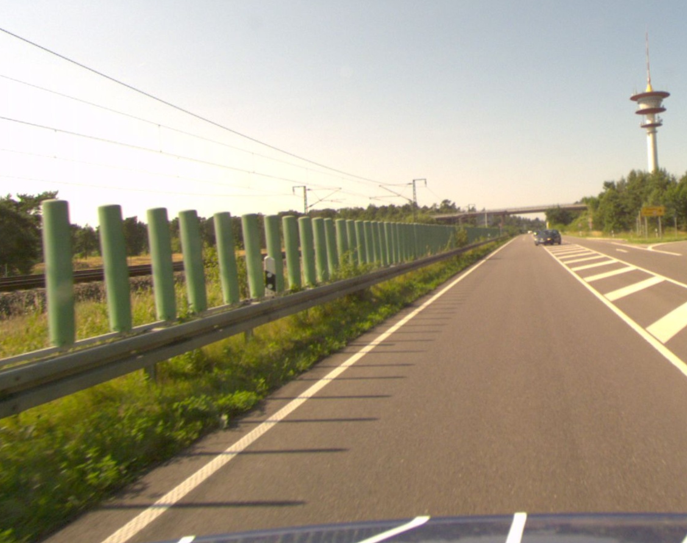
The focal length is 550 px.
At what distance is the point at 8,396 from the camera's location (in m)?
4.63

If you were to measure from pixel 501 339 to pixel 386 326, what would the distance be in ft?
8.81

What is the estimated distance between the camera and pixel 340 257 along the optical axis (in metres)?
12.4

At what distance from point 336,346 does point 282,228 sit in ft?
7.71

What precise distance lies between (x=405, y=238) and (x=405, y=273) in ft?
6.40

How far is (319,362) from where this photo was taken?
299 inches

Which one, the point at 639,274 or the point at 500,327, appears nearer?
the point at 500,327

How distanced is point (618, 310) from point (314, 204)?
2457 inches

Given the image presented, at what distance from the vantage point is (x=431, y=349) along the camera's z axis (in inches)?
316

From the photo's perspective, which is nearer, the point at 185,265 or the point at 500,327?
the point at 185,265

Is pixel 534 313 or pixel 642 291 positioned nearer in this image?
pixel 534 313

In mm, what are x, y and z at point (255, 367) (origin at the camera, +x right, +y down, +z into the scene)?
(-960, 1157, 7558)

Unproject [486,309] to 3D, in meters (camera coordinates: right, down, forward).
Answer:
(2.97, 0.83, 11.39)

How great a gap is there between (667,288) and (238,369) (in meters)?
10.7

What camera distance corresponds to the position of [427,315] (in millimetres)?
11254

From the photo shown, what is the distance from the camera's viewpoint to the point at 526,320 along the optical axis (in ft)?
31.7

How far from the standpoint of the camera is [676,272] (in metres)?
16.9

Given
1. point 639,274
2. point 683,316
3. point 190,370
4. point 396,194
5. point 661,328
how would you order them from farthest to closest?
point 396,194, point 639,274, point 683,316, point 661,328, point 190,370

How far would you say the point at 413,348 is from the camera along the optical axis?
27.0ft

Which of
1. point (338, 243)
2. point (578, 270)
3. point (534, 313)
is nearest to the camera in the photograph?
point (534, 313)

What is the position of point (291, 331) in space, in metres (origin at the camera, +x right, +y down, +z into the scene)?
(-0.69, 0.92, 9.44)

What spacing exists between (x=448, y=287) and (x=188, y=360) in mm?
11074

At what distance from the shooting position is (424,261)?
19.0 metres
